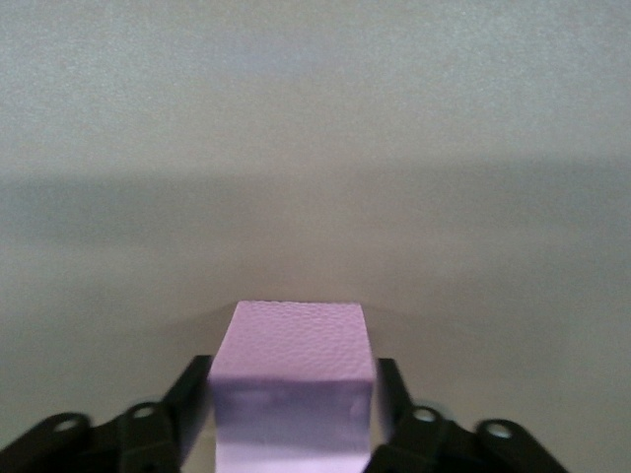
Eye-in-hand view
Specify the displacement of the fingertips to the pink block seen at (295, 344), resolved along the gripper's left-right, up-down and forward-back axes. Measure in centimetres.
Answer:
Right by 0.1 cm; up by 2.3 cm; back by 1.4 cm.
